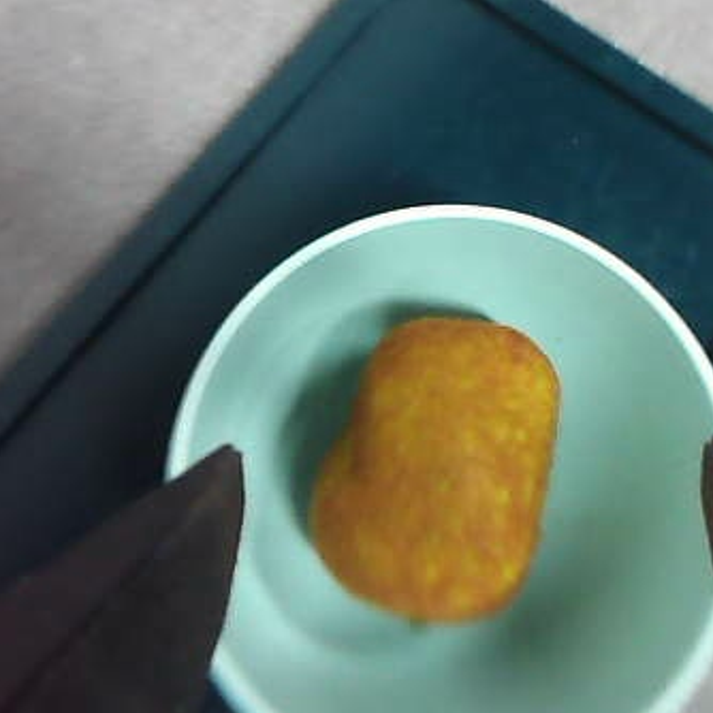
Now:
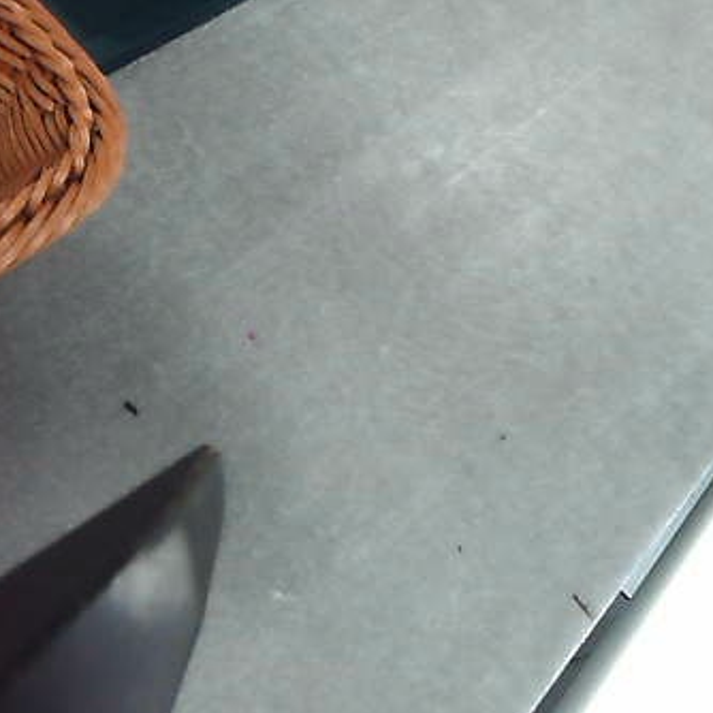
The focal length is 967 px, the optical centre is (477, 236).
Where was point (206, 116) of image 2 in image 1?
out of view
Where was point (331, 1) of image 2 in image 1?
hidden
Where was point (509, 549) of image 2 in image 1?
out of view
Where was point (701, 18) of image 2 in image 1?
out of view
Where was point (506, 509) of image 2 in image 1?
out of view
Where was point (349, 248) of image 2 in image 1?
out of view
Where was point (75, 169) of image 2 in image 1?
out of view
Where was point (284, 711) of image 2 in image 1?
out of view
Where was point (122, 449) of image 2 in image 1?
out of view
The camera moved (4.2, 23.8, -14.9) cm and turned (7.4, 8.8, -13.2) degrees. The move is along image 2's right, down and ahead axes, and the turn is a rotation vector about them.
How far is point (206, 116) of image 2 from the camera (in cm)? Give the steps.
Same point in image 1: out of view, so can't triangulate
Estimated depth ≈ 34.8 cm
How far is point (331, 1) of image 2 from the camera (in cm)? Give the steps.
Same point in image 1: hidden, so can't triangulate
Estimated depth ≈ 38.9 cm
